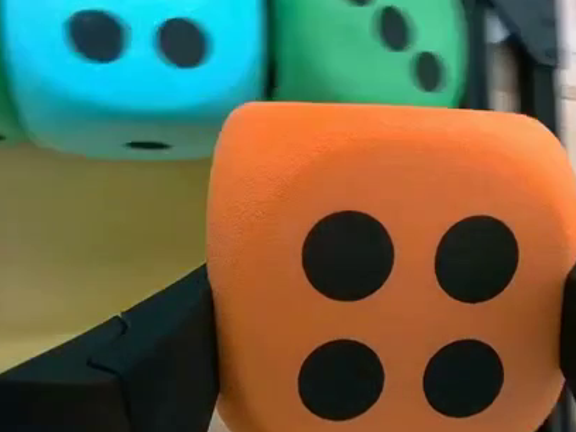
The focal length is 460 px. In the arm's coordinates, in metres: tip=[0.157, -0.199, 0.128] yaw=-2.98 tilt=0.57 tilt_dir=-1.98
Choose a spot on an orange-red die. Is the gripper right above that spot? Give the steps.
Orange-red die: at (393, 235)
Spot straight below the gripper: (399, 281)
Offset right in the picture ≈ -0.012 m
Offset up in the picture ≈ 0.010 m
Picture right, in the arm's axes = (cos(yaw), sin(yaw)) = (cos(-2.98), sin(-2.98)) = (-0.987, -0.161)
Picture up, in the arm's axes = (-sin(yaw), cos(yaw)) = (0.161, -0.987)
Move = offset right · picture right + offset up · picture up = -0.012 · (-0.987, -0.161) + 0.010 · (0.161, -0.987) = (0.013, -0.008) m
New position = tip + move = (0.157, -0.199) + (0.013, -0.008) = (0.170, -0.207) m
Length of the move = √(0.013² + (-0.008)²) = 0.015 m
Lined up (within 0.02 m)? 0.015 < 0.02, so yes
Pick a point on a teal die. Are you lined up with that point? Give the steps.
Teal die: at (124, 41)
Spot straight below the gripper: (399, 281)
Offset right in the picture ≈ -0.071 m
Offset up in the picture ≈ 0.074 m
Picture right, in the arm's axes = (cos(yaw), sin(yaw)) = (cos(-2.98), sin(-2.98)) = (-0.987, -0.161)
Picture up, in the arm's axes = (-sin(yaw), cos(yaw)) = (0.161, -0.987)
Move = offset right · picture right + offset up · picture up = -0.071 · (-0.987, -0.161) + 0.074 · (0.161, -0.987) = (0.082, -0.062) m
New position = tip + move = (0.157, -0.199) + (0.082, -0.062) = (0.239, -0.261) m
Length of the move = √(0.082² + (-0.062)²) = 0.103 m
Lined up (within 0.02 m)? 0.103 ≥ 0.02, so no
